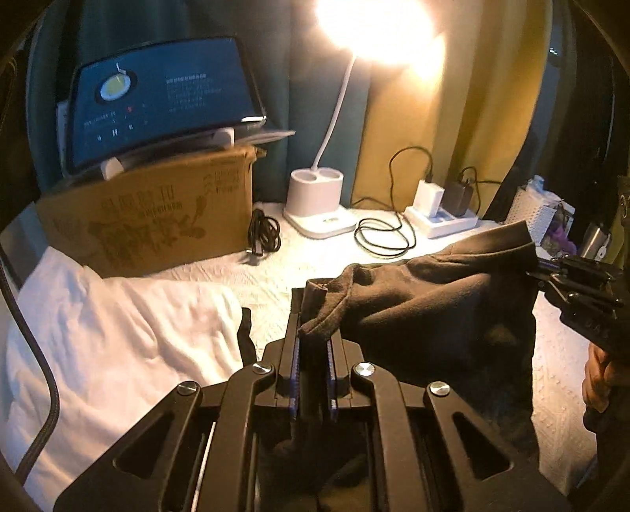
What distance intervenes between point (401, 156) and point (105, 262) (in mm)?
455

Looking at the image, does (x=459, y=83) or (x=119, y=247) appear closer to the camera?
(x=119, y=247)

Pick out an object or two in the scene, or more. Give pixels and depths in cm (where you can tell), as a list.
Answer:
- coiled black cable (384, 236)
- lit lamp (315, 205): 36.3 cm
- glowing tablet (157, 98): 18.2 cm
- dark garment (433, 307)
- cardboard box (157, 220): 21.7 cm
- white pillow (98, 327)

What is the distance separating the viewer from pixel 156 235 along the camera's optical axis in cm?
22.7

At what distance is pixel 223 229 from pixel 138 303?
0.135m

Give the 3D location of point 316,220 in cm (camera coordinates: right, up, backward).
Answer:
(0.5, 6.1, -36.5)

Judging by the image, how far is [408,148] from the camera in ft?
1.139

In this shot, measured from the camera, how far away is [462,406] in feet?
0.175

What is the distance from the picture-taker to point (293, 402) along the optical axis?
67 millimetres

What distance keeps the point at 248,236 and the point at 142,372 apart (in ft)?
0.629

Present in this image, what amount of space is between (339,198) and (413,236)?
140 mm

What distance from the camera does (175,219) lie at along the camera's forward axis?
229mm

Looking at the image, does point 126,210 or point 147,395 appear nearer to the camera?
point 147,395

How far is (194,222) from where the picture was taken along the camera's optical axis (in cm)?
24.4

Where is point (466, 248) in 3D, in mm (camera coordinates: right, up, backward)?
(108, 8, -146)

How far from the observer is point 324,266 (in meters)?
0.303

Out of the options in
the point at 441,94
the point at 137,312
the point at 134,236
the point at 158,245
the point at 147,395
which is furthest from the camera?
the point at 441,94

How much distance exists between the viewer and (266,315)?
234 mm
